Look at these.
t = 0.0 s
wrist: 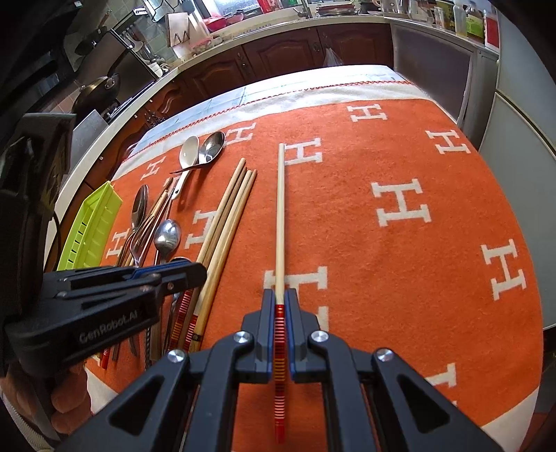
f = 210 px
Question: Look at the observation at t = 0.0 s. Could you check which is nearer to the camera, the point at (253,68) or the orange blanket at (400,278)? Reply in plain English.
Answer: Pretty sure it's the orange blanket at (400,278).

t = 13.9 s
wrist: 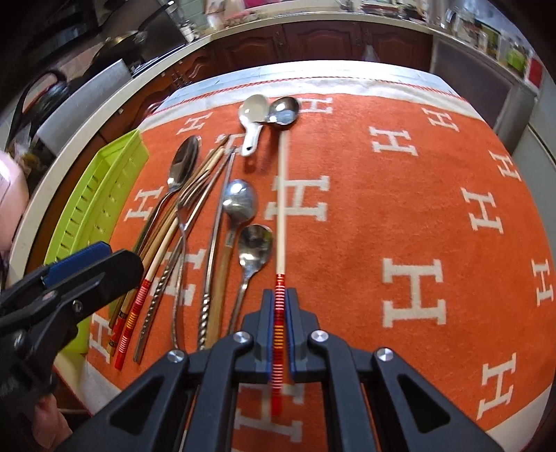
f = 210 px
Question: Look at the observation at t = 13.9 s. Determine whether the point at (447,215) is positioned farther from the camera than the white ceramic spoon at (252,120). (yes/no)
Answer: no

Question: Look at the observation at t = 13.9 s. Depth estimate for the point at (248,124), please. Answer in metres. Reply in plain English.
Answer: Roughly 0.217 m from the viewpoint.

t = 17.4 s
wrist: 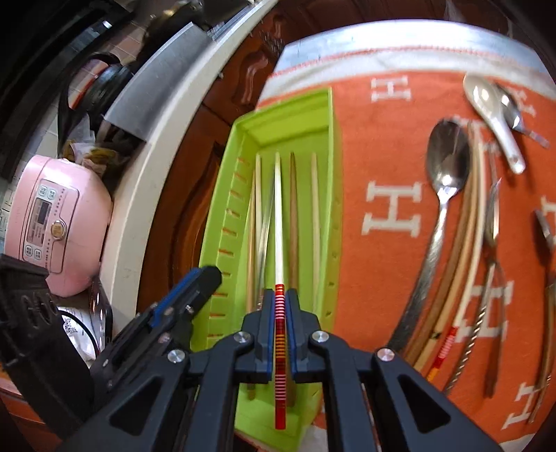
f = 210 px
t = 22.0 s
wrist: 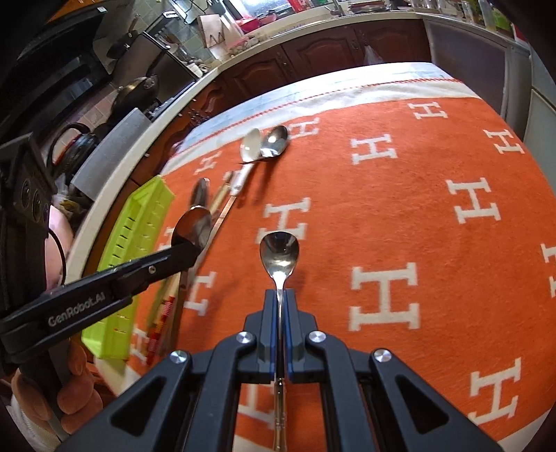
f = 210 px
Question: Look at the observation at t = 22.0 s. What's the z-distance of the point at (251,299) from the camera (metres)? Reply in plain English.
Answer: I'd say 0.167 m.

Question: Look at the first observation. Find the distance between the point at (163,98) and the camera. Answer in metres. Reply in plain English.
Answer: About 0.673 m from the camera.

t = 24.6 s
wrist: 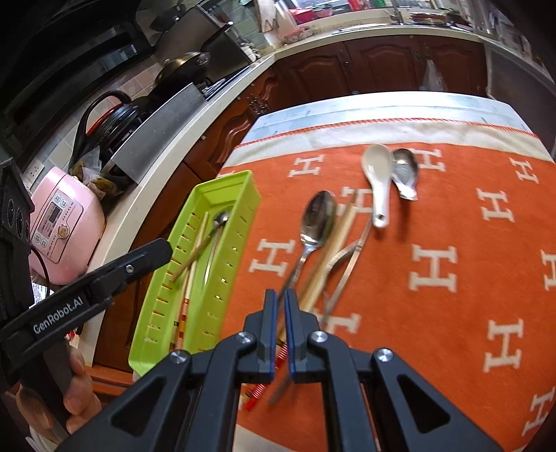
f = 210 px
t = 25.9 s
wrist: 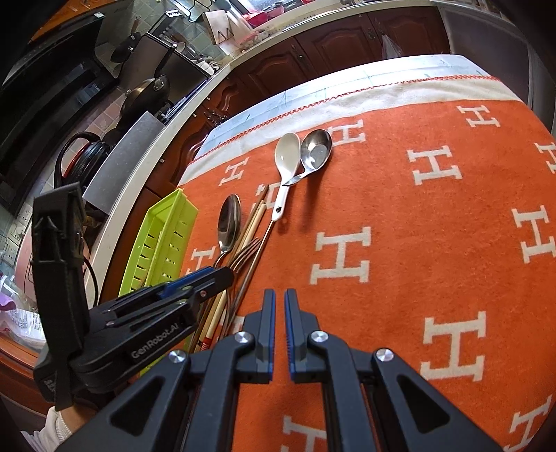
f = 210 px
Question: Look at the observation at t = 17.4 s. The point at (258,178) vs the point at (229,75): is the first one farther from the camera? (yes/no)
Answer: no

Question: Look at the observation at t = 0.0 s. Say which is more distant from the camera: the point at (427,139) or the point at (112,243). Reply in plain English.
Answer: That's the point at (112,243).

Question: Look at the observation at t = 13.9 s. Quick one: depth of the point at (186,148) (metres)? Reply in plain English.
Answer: Depth: 0.196 m.

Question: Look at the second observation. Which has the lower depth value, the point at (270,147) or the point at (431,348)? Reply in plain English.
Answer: The closer one is the point at (431,348).

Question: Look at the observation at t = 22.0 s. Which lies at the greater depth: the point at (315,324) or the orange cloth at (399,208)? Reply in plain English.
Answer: The orange cloth at (399,208) is further away.

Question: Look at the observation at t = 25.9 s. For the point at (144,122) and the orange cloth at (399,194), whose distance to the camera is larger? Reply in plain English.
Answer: The farther one is the point at (144,122).

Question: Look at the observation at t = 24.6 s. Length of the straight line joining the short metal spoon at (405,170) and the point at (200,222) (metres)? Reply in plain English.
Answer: Roughly 0.308 m in a straight line.

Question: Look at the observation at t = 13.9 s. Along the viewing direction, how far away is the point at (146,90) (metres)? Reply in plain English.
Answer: About 0.417 m from the camera.

